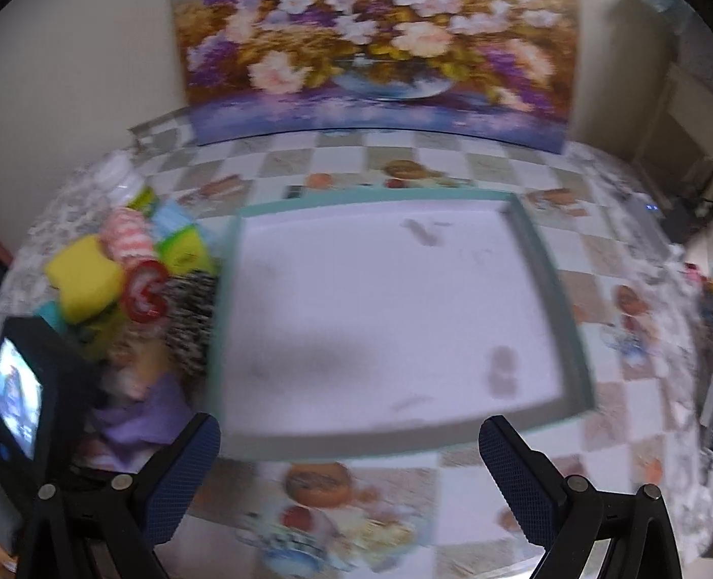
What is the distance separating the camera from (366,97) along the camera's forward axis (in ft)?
1.24

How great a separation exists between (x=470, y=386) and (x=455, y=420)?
29 mm

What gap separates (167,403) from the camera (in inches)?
8.29

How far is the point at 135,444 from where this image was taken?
0.20 m

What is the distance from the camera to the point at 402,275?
27.5 cm

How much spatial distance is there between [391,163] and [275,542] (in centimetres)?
40.6

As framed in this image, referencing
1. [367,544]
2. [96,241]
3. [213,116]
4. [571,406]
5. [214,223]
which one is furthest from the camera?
[213,116]

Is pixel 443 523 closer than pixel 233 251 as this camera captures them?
Yes

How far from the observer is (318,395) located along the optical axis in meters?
0.22

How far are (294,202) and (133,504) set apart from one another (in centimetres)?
28.2

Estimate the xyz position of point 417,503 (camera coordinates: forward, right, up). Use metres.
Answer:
(0.180, 0.045, -0.150)

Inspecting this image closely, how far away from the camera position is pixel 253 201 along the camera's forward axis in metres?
0.34

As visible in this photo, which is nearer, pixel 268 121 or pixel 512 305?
pixel 512 305

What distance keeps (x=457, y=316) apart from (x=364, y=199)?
0.470 ft

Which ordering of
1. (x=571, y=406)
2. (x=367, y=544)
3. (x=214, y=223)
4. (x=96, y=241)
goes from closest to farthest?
(x=367, y=544), (x=571, y=406), (x=96, y=241), (x=214, y=223)

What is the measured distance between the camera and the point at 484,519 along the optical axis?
0.552 ft

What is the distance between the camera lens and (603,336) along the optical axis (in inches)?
9.40

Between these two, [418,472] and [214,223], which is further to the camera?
[214,223]

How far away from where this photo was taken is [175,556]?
14.9 centimetres

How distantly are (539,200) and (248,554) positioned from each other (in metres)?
0.47

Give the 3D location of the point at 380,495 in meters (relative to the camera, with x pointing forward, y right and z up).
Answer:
(0.185, 0.018, -0.144)

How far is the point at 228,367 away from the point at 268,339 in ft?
0.14

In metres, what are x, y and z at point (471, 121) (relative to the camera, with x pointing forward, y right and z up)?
(0.387, 0.167, 0.249)
